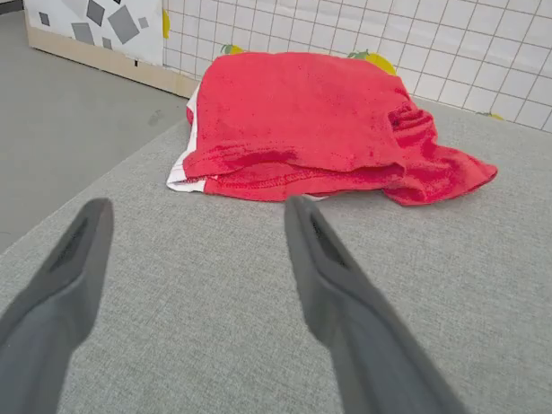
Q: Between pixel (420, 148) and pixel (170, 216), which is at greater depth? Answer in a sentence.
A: That would be pixel (420, 148).
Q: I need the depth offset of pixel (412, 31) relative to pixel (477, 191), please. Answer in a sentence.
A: It's 544 millimetres farther away.
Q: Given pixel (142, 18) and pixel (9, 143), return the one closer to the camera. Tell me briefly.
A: Pixel (9, 143), I think.
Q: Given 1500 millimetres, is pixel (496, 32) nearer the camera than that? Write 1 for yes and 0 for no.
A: 1
